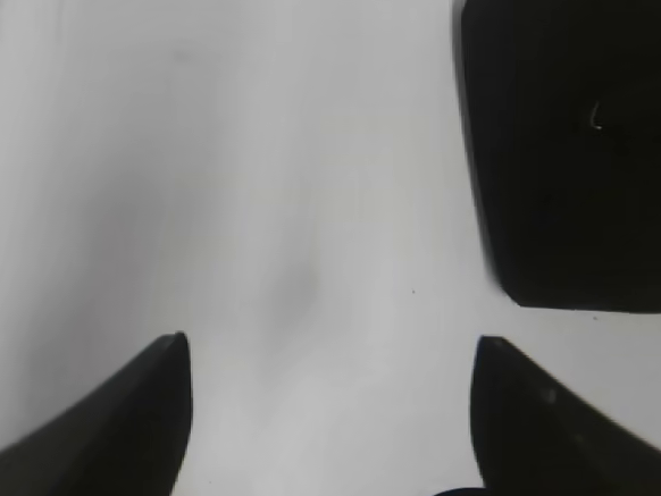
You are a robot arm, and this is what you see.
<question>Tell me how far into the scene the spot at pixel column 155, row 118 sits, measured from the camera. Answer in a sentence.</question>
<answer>The spot at pixel column 155, row 118 has a depth from the camera of 10.1 inches.</answer>
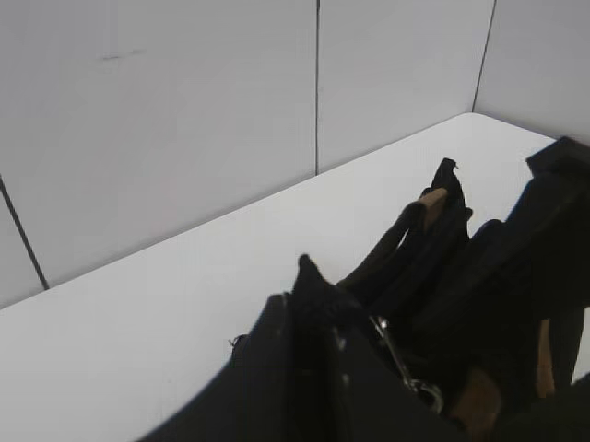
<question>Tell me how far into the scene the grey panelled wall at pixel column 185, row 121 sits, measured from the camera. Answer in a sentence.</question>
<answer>The grey panelled wall at pixel column 185, row 121 has a depth from the camera of 20.0 inches.</answer>
